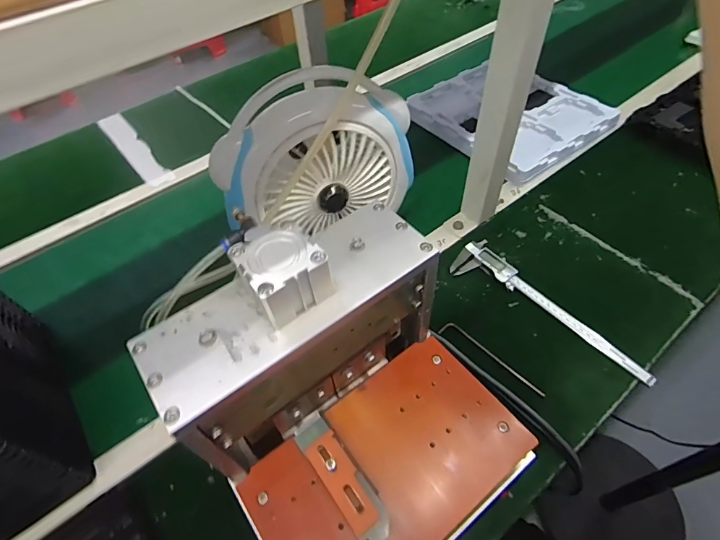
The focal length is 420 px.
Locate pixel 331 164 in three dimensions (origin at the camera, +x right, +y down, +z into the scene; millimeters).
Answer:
(-34, -126, 497)

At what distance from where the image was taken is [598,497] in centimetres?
100.4

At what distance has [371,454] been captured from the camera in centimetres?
36.1

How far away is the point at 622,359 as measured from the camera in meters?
0.51

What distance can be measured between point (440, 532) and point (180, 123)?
0.90m

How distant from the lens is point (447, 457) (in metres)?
0.36

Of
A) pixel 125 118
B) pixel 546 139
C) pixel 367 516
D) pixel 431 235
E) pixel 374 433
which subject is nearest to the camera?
pixel 367 516

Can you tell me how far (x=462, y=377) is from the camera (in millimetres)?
402

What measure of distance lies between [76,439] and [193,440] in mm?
321

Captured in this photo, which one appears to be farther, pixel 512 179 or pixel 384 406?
pixel 512 179

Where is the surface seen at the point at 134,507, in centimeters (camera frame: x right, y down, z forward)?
(-23.6, 25.0, 43.6)

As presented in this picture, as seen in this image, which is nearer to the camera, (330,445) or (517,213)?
(330,445)

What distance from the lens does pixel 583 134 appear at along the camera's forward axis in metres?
0.75

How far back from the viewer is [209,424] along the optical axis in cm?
28.6

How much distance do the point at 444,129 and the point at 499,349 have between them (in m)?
0.47

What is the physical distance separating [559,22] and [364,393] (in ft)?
4.23

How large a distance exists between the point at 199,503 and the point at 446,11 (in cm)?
127.5

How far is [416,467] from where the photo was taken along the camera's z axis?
0.35 meters

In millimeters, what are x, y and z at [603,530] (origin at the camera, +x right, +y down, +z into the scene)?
(564, 602, 962)

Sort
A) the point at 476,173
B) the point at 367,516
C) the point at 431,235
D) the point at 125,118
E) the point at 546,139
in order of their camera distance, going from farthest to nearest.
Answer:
1. the point at 125,118
2. the point at 546,139
3. the point at 431,235
4. the point at 476,173
5. the point at 367,516

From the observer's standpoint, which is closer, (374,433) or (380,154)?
(374,433)

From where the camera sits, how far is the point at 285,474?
0.36 meters

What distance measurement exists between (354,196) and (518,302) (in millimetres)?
268
